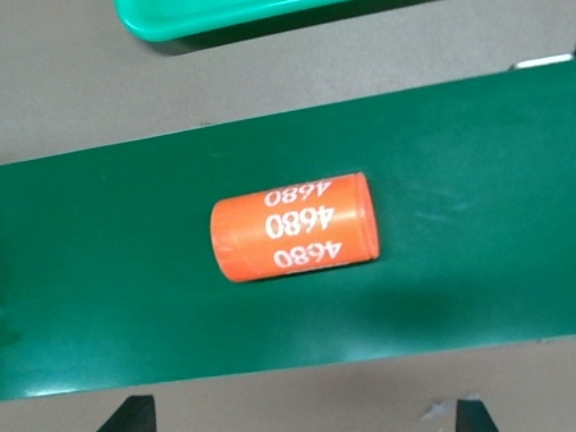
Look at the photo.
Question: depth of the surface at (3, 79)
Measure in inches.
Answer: 16.3 in

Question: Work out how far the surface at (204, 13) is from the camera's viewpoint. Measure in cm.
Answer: 35.0 cm

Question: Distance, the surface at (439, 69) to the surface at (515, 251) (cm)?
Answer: 13.9 cm

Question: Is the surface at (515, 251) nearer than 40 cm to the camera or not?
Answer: Yes

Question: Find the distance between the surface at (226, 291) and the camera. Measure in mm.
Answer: 308 mm

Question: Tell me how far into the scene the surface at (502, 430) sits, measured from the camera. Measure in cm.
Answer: 34.4 cm

